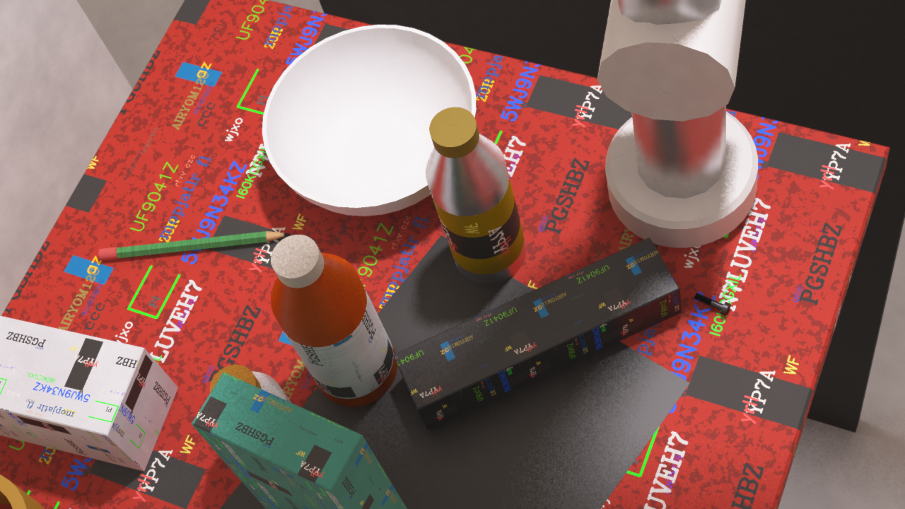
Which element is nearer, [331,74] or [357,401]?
[357,401]

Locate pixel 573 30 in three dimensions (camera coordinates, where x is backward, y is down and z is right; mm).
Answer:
(-1324, -208, 112)

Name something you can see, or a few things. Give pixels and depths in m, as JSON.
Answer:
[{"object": "bolt", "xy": [714, 304], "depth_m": 0.978}]

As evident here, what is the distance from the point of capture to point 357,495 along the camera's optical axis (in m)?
0.819

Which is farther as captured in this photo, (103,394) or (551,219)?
(551,219)

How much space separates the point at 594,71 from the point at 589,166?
335 millimetres

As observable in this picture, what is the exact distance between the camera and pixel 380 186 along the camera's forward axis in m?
1.073

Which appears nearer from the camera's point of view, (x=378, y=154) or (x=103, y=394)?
(x=103, y=394)

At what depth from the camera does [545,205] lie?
1046mm

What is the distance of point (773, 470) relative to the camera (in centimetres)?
92.4

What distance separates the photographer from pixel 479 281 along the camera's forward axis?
1022 mm

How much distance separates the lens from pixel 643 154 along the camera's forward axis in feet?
3.164

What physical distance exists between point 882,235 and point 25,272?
2.782 feet

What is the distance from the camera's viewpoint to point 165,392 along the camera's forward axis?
1.005 metres

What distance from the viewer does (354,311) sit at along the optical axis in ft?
2.940

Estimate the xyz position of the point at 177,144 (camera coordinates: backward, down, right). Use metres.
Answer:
(-1.128, -0.087, -0.218)

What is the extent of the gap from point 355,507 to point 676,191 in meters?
0.326

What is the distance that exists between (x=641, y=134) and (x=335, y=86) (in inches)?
10.66
